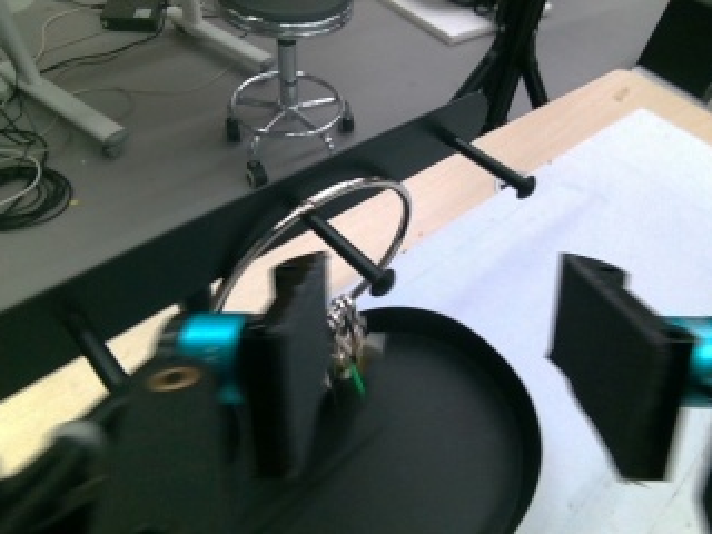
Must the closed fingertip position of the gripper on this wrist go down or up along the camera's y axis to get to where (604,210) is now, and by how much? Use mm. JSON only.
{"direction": "up", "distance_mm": 61}

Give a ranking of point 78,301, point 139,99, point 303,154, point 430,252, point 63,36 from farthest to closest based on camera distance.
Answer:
point 63,36 > point 139,99 > point 303,154 > point 430,252 > point 78,301

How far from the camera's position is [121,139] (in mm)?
1397

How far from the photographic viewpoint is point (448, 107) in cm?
17.5

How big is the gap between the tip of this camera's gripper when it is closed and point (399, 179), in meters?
0.079

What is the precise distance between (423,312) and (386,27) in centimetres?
206.0

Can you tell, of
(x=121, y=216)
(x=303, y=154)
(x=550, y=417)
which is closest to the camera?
(x=550, y=417)

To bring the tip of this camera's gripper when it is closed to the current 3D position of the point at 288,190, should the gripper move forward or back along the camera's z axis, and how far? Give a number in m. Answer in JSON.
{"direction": "forward", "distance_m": 0.035}

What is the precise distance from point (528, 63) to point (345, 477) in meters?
1.420

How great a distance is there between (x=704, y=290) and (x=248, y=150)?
1303 millimetres

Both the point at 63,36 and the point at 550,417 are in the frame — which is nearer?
the point at 550,417

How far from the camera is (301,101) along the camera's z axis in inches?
63.97

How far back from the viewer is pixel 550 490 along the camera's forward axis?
275mm

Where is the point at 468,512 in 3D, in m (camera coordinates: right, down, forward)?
(0.063, 0.138, 0.265)

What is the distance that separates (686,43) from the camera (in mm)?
1734

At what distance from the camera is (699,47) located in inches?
66.76

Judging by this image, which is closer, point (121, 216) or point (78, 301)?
point (78, 301)

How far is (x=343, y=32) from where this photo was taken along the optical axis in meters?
2.017

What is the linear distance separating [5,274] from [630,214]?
1.271 m

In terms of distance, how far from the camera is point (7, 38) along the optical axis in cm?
136.7

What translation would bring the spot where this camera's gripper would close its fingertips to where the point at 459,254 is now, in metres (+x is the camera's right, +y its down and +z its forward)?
(0.065, -0.017, 0.276)

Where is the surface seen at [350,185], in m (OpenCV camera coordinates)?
(-0.002, -0.027, 0.159)

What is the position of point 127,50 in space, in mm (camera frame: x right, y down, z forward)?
(-808, -774, 1783)

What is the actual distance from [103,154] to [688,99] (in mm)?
2086

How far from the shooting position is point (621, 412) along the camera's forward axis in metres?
0.080

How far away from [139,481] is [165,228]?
51.39 inches

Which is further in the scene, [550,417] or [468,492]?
[550,417]
